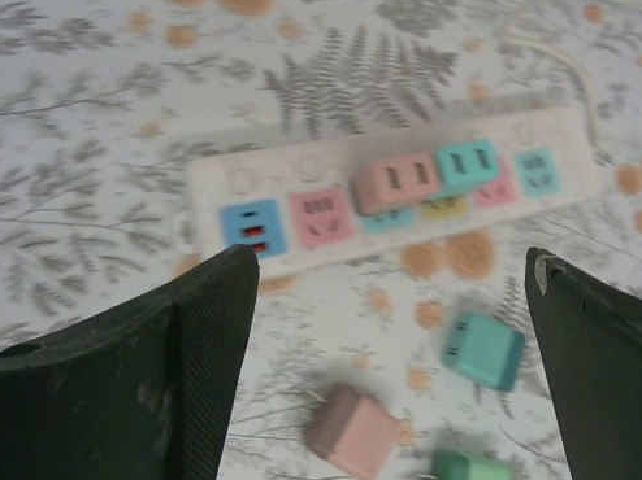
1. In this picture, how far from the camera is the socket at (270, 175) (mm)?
I'd say 311 millimetres.
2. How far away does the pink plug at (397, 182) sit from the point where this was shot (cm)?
It's roughly 28.8 centimetres from the lens.
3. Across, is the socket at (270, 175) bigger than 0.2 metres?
No
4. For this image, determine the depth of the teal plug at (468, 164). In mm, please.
Close to 307 millimetres.
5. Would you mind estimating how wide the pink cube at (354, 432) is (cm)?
About 4.9 centimetres across.
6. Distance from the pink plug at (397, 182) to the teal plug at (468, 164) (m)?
roughly 0.049 metres
